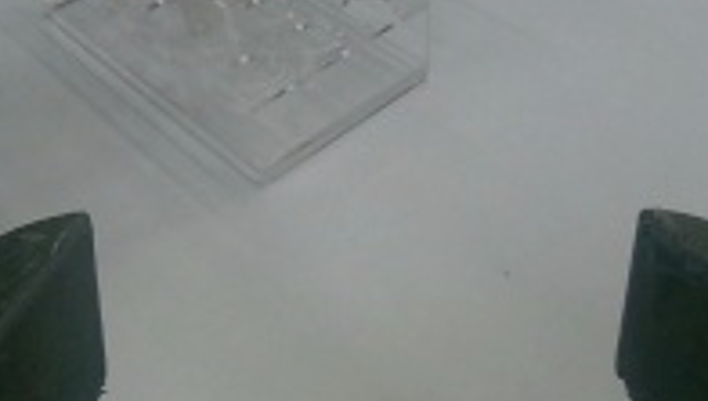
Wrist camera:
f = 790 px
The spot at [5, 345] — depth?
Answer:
3 in or so.
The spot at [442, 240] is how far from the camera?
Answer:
Close to 10 in.
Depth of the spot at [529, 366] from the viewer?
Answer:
About 8 in.
